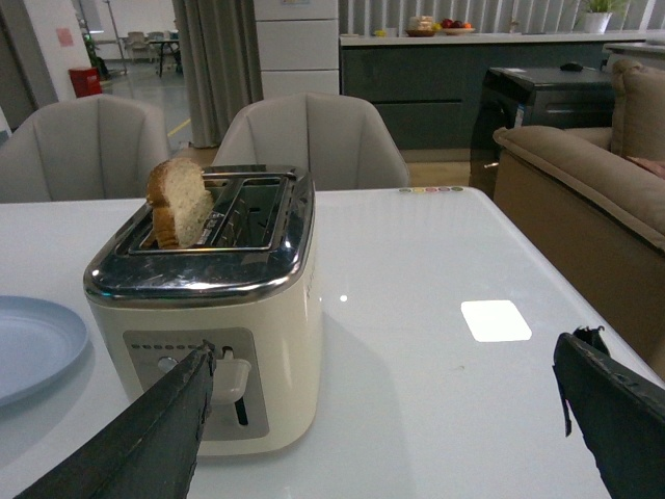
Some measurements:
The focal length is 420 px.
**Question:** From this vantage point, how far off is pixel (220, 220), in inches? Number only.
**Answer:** 13.2

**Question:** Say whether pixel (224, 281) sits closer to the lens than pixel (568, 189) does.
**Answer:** yep

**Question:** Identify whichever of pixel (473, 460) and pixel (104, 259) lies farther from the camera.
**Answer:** pixel (473, 460)

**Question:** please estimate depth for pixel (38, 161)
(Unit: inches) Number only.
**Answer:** 40.7

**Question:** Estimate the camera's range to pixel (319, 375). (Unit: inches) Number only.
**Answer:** 17.0

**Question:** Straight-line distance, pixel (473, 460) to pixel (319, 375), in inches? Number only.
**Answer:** 6.4

